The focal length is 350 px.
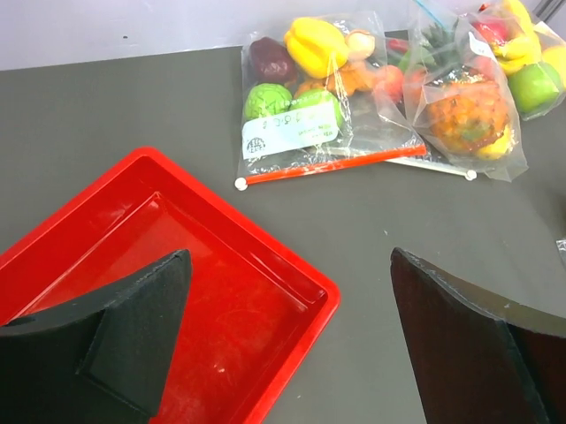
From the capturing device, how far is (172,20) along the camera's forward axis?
54.5cm

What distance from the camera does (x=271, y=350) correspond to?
0.394 m

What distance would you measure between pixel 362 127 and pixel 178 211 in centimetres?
27.9

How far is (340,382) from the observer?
39.3cm

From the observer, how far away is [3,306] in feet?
1.170

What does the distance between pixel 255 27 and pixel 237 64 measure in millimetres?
76

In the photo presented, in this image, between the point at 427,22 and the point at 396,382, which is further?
the point at 427,22

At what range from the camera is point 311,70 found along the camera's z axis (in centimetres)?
51.7

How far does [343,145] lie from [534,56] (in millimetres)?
420

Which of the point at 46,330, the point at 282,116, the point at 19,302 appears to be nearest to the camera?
the point at 46,330

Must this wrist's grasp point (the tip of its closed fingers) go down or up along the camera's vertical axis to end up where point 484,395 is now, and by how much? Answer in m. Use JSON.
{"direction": "down", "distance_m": 0.022}

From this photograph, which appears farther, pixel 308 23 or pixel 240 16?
pixel 240 16

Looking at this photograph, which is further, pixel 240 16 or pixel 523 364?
pixel 240 16

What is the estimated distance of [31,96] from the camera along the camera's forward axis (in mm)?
514

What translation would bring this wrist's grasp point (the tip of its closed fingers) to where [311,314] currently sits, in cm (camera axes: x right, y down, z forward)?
(2.5, 9.2, 22.4)

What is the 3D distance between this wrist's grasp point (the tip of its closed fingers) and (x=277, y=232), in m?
0.315

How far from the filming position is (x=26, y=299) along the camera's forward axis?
0.376 m

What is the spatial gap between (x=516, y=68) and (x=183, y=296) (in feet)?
2.306

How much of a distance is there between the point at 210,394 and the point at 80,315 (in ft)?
1.110

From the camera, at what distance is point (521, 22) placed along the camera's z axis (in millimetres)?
632

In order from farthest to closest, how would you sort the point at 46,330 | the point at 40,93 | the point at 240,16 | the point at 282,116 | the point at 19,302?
the point at 240,16, the point at 40,93, the point at 282,116, the point at 19,302, the point at 46,330

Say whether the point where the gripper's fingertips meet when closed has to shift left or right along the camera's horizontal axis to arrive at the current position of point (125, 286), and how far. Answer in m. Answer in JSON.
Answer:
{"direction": "left", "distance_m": 0.049}

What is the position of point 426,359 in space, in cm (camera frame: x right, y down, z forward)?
(4.5, 4.7, 11.0)

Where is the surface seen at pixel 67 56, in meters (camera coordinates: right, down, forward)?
(-0.350, -0.249, 0.543)

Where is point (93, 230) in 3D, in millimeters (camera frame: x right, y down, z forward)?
(-229, 22, 404)

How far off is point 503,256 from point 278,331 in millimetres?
342

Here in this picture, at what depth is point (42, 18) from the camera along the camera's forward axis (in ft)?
1.603
